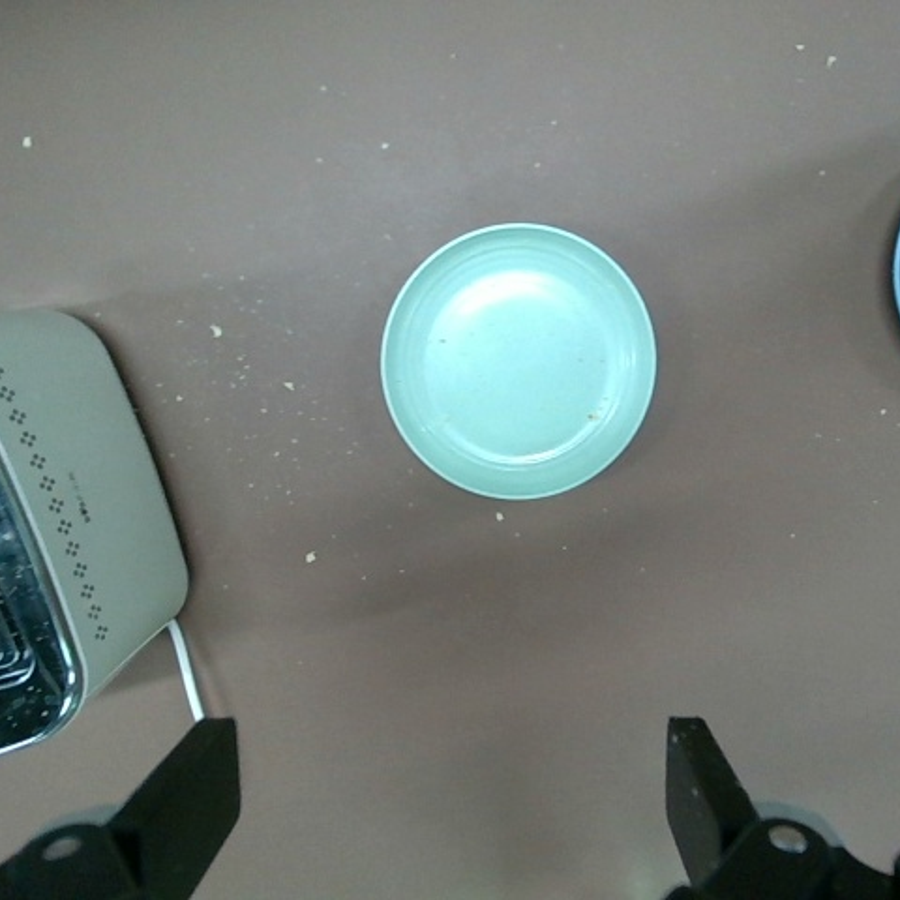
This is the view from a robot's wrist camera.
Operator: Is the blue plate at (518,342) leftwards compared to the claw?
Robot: No
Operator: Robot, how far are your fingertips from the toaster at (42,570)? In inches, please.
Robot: 12.6 in in a straight line.
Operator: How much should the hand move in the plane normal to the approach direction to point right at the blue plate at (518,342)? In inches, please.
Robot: You'd move 0.9 in right and 4.5 in up.
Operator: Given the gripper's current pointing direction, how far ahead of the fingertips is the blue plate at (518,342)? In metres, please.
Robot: Approximately 0.386 m.
